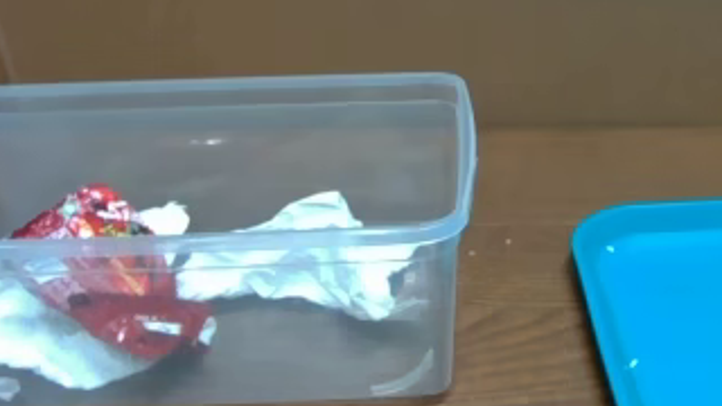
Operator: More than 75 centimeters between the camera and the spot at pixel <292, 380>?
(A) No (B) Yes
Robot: A
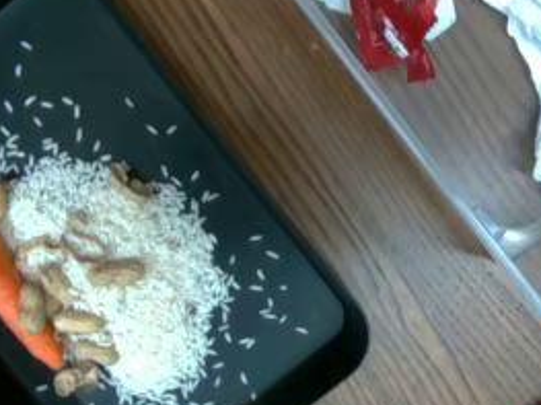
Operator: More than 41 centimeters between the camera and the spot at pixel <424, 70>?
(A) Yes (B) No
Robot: B
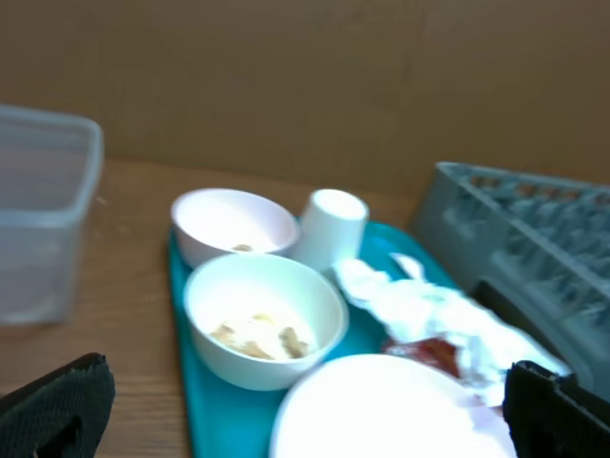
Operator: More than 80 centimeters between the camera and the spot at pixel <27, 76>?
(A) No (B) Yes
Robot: A
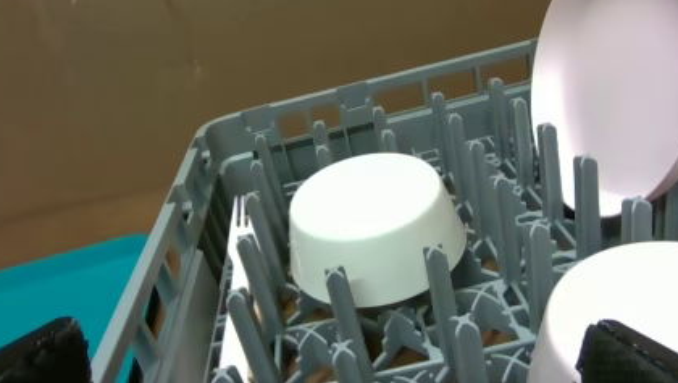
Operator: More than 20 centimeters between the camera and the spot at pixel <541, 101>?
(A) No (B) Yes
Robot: B
